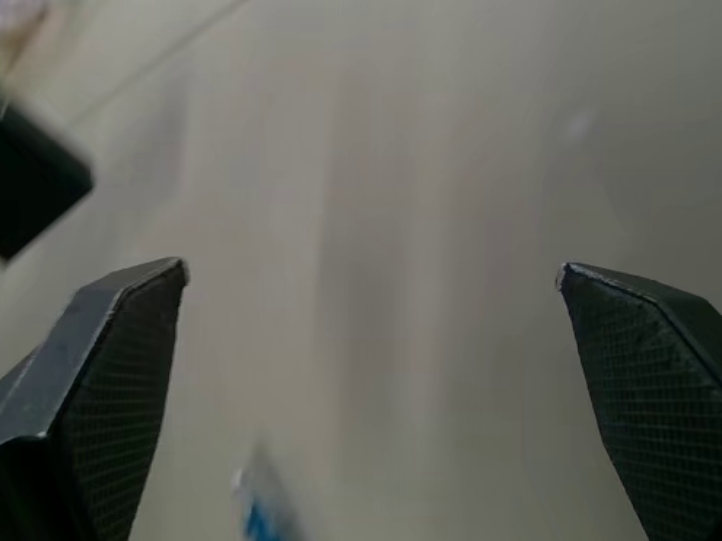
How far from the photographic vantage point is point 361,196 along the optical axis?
0.172 m

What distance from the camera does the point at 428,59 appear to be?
0.169 metres

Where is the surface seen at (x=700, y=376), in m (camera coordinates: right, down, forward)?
(0.038, 0.012, 0.068)

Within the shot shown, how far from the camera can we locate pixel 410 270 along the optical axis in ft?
0.503

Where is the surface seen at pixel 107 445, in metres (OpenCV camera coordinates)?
(-0.029, 0.020, 0.065)

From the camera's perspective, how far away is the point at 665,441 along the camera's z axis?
0.243ft

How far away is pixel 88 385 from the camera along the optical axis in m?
0.061

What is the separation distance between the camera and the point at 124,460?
0.070m

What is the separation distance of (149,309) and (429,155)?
101 mm

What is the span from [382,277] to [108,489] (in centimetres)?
10.2

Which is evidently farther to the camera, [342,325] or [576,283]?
[342,325]

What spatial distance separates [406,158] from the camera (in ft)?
0.542

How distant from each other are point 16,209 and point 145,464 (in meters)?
0.111

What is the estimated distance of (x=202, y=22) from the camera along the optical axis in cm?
26.4

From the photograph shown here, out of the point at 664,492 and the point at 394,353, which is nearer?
the point at 664,492

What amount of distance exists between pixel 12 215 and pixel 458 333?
0.413ft

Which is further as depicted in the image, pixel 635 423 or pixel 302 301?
pixel 302 301

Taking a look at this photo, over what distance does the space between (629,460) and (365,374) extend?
0.079 m

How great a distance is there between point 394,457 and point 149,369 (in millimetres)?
77

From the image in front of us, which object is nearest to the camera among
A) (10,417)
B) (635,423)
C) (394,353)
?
(10,417)

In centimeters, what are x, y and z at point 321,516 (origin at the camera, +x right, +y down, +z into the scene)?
(-1.0, 6.3, 14.7)

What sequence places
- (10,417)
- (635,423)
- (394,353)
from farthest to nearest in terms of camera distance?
1. (394,353)
2. (635,423)
3. (10,417)

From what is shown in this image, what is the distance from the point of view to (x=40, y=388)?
5.9cm
